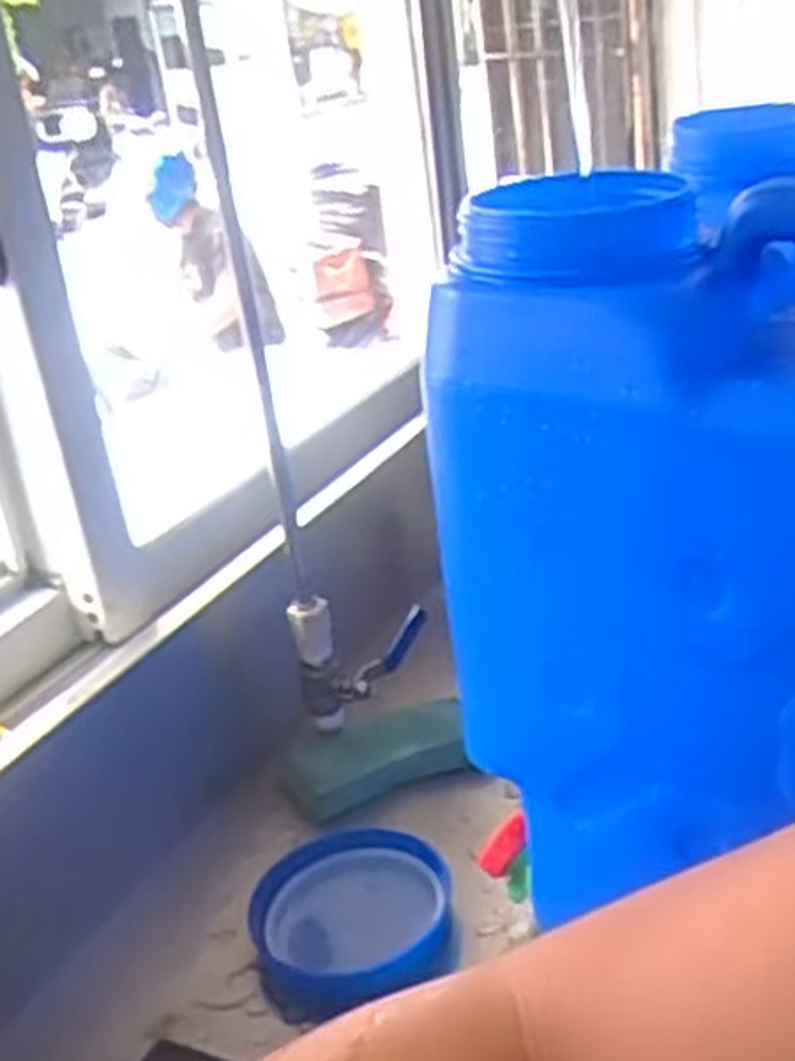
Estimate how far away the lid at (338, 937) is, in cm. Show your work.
Opposite edges: (246, 925), (455, 925)
Real size ~ 13.0 cm
Size in the image = 455 - 246 = 209 px
Focal length ~ 1150 px
Distance = focal length * real size / size in the image = 1150 * 13.0 / 209 = 71.5 cm
